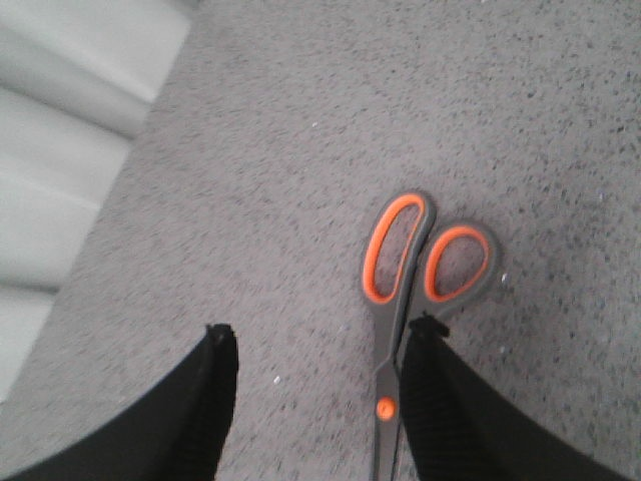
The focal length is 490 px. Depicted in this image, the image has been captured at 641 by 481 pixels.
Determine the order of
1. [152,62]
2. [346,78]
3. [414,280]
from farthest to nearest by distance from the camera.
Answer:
[152,62] → [346,78] → [414,280]

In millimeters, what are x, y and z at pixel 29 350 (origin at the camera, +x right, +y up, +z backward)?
(-265, -118, -453)

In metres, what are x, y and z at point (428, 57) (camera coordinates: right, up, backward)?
(0.071, 0.107, -0.327)

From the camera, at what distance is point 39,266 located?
0.46 metres

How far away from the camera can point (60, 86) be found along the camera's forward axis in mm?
417

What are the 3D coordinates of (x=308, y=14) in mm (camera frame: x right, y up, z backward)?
(-10, 165, -399)

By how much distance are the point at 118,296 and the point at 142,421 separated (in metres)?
0.38

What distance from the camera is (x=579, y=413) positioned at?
0.752 feet

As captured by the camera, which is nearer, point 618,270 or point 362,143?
point 618,270

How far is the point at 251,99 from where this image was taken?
1.331 ft

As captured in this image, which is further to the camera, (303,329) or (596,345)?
(303,329)

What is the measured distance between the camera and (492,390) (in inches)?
3.41

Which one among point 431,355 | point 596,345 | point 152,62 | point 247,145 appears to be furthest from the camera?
point 152,62

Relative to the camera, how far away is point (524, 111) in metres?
0.28

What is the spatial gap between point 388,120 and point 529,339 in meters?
0.16

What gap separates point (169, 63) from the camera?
0.47 metres

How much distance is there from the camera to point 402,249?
0.30m

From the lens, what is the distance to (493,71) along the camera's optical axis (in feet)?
0.98

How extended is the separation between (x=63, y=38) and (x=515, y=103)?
34.0cm

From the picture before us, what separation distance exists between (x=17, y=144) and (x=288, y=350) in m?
0.26

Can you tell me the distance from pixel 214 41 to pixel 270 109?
0.377ft

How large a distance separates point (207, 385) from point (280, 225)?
0.27m

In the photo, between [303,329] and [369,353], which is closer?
[369,353]
